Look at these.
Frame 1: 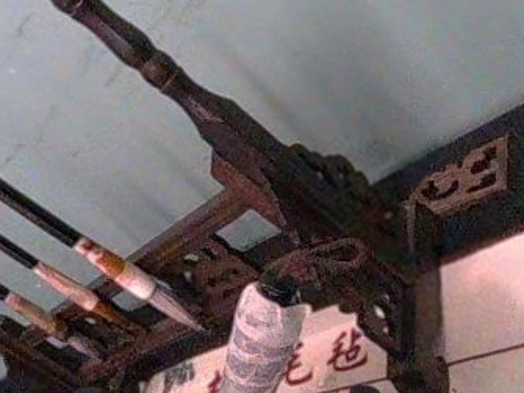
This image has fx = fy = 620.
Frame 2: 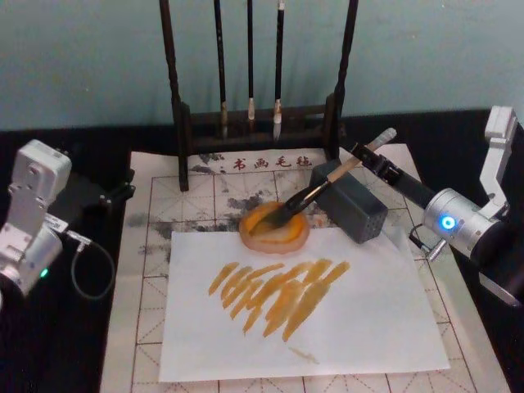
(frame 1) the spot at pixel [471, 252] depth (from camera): 288 millimeters
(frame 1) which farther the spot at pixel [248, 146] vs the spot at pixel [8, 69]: The spot at pixel [8, 69]
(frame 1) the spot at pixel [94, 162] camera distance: 439 millimeters
